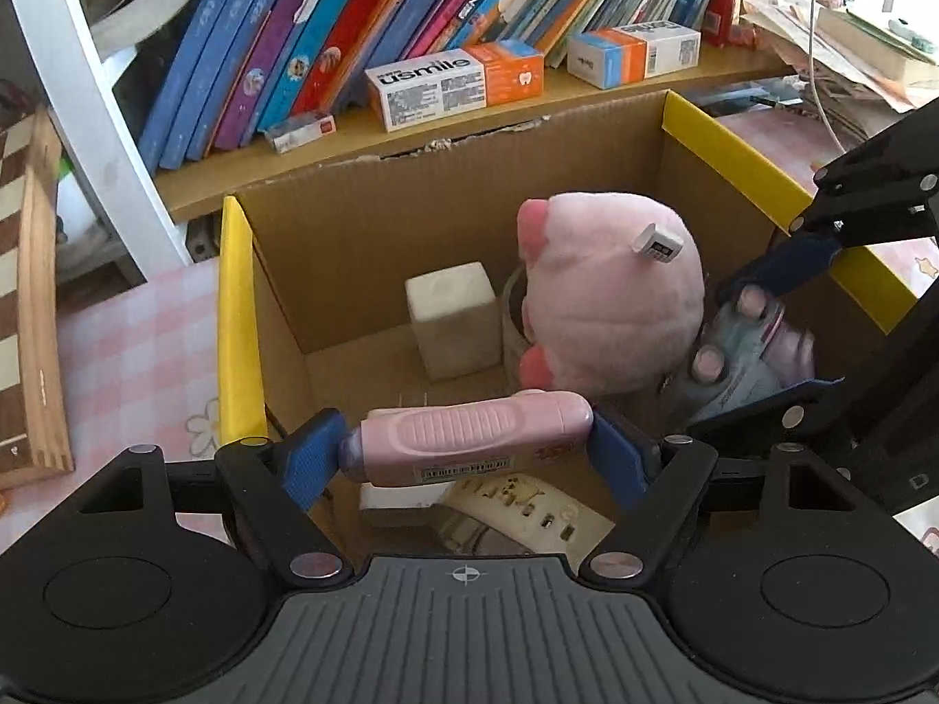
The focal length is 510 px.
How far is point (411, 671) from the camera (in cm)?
4.2
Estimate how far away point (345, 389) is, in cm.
27.4
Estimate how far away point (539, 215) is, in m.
0.18
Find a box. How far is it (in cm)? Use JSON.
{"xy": [610, 57], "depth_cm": 41.0}
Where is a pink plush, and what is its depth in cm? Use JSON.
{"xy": [610, 317], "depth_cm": 17.1}
